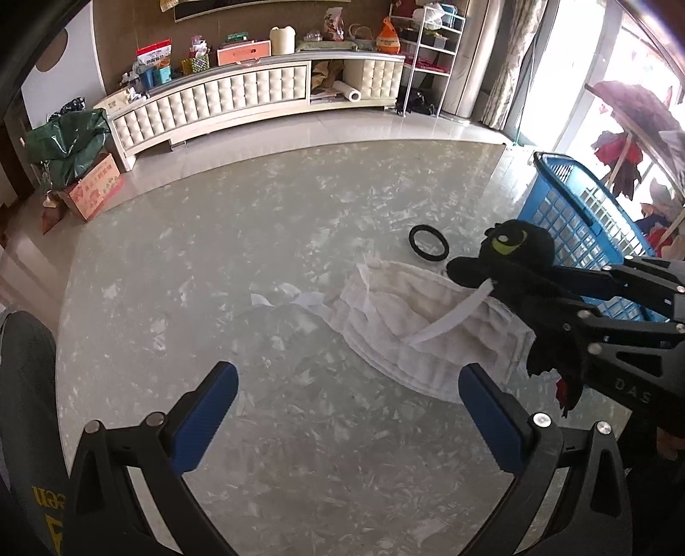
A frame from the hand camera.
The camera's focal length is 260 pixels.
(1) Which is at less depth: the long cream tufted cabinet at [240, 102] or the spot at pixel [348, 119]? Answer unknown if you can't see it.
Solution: the long cream tufted cabinet at [240, 102]
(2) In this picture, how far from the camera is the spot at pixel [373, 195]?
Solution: approx. 0.308 m
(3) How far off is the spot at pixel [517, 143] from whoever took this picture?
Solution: approx. 1.431 m
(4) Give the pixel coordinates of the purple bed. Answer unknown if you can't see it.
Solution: unknown
